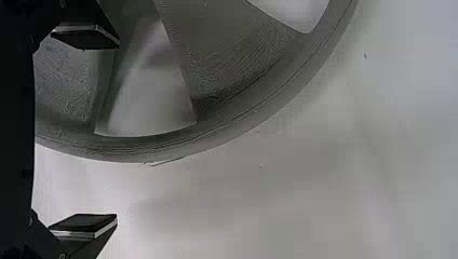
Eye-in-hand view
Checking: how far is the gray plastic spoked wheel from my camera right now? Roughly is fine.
6 inches.

